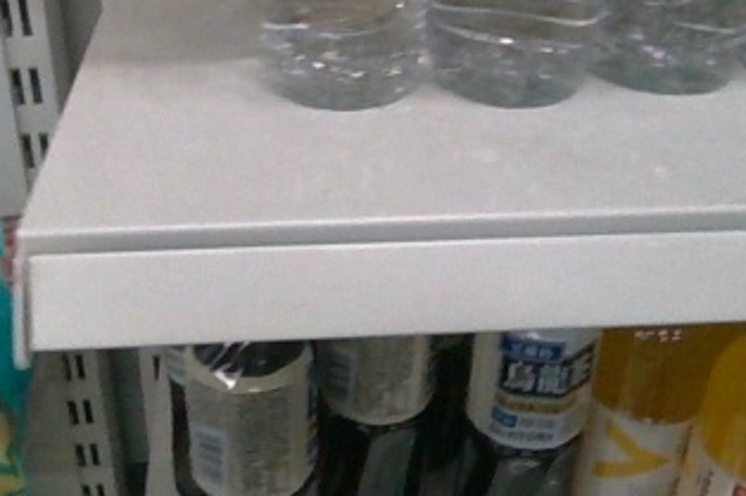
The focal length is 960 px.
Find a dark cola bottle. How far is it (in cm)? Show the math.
Location: (528, 376)
Edge pixels: (465, 442), (573, 457)
Apparent size = sqrt((573 - 465)^2 + (457 - 442)^2) = 109 px
True size ≈ 5.4 cm
Distance from the camera = focal length * true size / apparent size = 960 * 5.4 / 109 = 47.6 cm
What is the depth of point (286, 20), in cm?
35.0
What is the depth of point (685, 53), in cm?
36.1
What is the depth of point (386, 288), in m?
0.29
